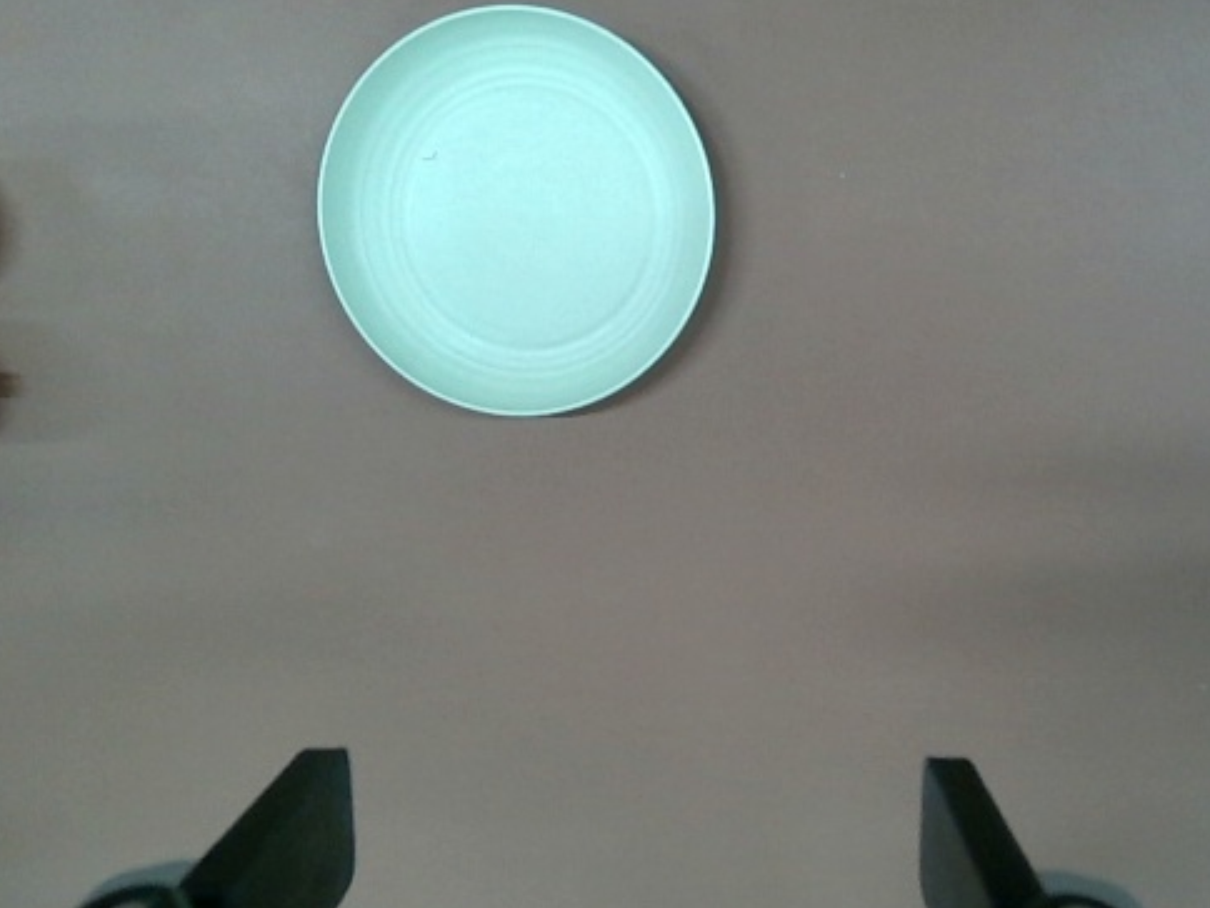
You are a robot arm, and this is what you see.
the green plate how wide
0.229 m

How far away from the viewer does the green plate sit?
0.564 m

